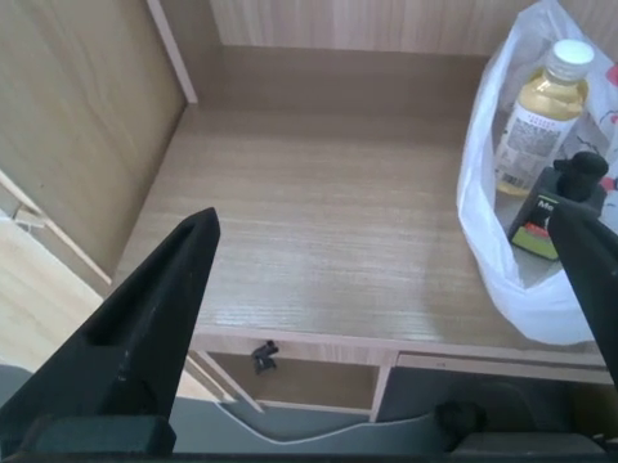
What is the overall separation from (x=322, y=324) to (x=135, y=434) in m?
0.374

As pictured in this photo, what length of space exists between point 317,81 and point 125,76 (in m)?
0.267

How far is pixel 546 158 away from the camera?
45.0cm

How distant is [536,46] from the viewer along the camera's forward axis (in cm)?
48.1

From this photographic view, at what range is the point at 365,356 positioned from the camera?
1.736ft

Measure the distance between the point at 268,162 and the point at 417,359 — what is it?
0.314 meters

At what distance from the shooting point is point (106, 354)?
0.081 metres

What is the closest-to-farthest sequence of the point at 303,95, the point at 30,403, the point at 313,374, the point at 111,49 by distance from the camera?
the point at 30,403 → the point at 111,49 → the point at 303,95 → the point at 313,374

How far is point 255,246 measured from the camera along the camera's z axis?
492mm

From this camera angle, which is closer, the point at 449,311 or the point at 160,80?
the point at 449,311

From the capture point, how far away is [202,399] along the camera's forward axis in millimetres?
1102

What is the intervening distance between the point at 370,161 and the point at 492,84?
181mm

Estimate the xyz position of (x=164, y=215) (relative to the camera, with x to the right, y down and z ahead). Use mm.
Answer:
(-173, -18, 525)

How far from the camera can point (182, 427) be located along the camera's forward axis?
3.529ft

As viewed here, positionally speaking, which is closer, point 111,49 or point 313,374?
point 111,49

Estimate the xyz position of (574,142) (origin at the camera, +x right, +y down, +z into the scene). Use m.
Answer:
(0.336, -0.113, 0.516)

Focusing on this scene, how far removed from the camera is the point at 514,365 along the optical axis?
1.621ft

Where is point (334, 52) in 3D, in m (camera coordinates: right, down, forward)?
(0.040, -0.286, 0.686)

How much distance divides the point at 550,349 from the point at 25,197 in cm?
51.0

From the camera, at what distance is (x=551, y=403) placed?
1.016 m

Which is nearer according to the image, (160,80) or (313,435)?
(160,80)

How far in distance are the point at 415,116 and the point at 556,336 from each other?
350mm

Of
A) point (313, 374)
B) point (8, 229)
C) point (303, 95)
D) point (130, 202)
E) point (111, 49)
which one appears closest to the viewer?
point (8, 229)
